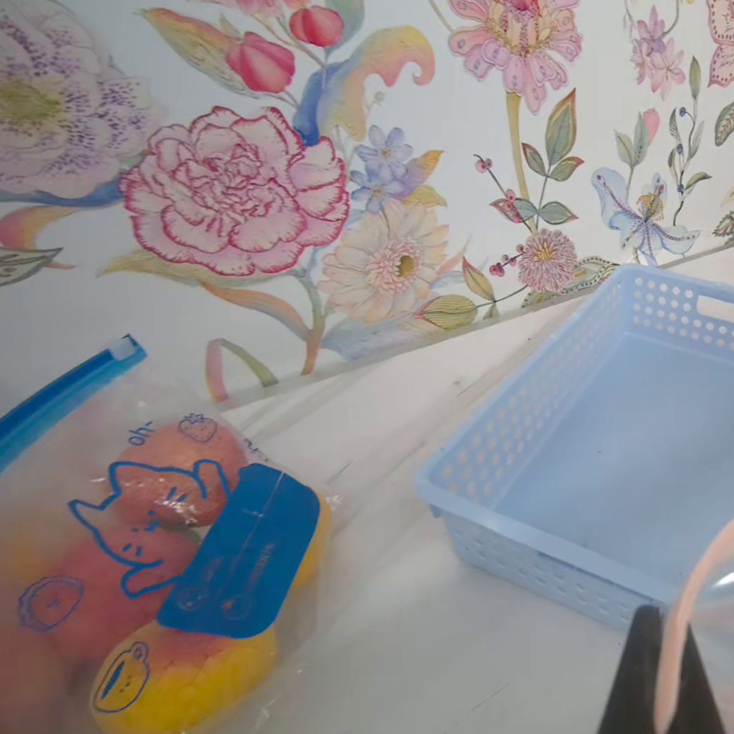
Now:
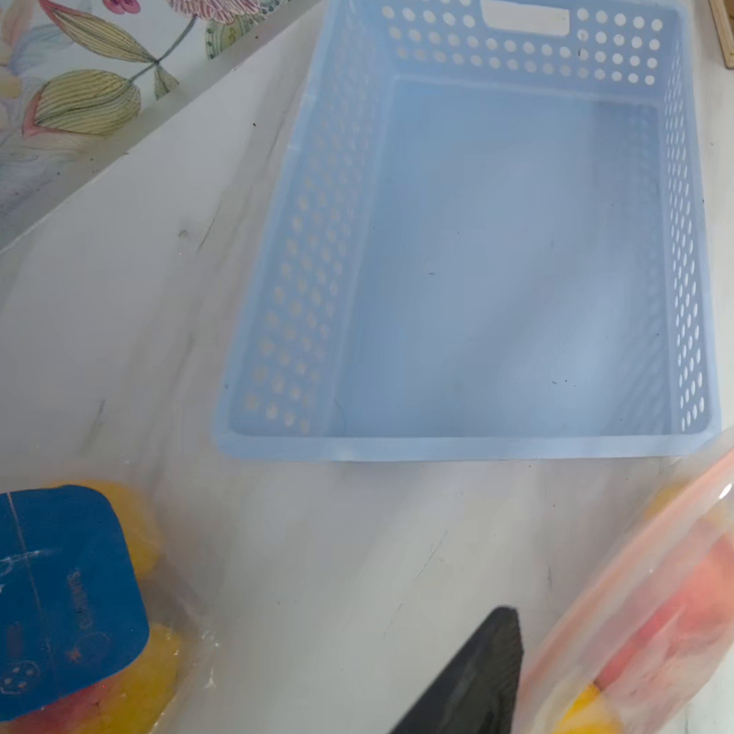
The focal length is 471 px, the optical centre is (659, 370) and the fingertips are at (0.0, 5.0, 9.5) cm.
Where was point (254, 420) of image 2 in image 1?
[445, 480]
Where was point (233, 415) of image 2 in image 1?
[435, 470]
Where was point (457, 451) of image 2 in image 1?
[579, 556]
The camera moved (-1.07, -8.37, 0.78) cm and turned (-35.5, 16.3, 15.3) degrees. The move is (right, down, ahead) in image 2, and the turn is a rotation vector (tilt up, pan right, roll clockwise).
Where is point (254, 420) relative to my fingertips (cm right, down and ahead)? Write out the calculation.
In image 1: (445, 480)
Lens distortion: small
With the camera's turn undone = (445, 480) rotated by (35.5, -16.3, -15.3) degrees = (252, 259)
Parallax in y = 259 − 420 = -161 px
Pixels from centre = 259 − 370 = -111 px
Depth = (focal length × move down − pixels from centre × move ahead) / parallax = (471 × (-8.37) − (-111) × 0.78) / (-161) = (-3942.27 − (-86.58)) / (-161) = -3855.69 / (-161) = 23.9 cm
Right of the camera = (x − centre x) × depth / focal length = (254 − 659) × 23.9 / 471 = -20.6 cm
Down from the camera = (y − centre y) × depth / focal length = (420 − 370) × 23.9 / 471 = 2.5 cm
From the fingertips = (right, down, depth) − fingertips = (-20.6, 2.5, 23.9) − (0.0, 5.0, 9.5) = (-20.6, -2.5, 14.4) cm
Between the fingers? no
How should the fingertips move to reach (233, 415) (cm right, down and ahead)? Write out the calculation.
In image 1: (435, 470)
Lens distortion: small
With the camera's turn undone = (435, 470) rotated by (35.5, -16.3, -15.3) degrees = (230, 251)
Parallax in y = 251 − 415 = -164 px
Pixels from centre = 251 − 370 = -119 px
Depth = (focal length × move down − pixels from centre × move ahead) / parallax = (471 × (-8.37) − (-119) × 0.78) / (-164) = (-3942.27 − (-92.82)) / (-164) = -3849.45 / (-164) = 23.5 cm
Right of the camera ≈ -21.4 cm
Down from the camera ≈ 2.1 cm
From the fingertips = (right, down, depth) − fingertips = (-21.4, 2.1, 23.5) − (0.0, 5.0, 9.5) = (-21.4, -2.9, 14.0) cm
Between the fingers? no
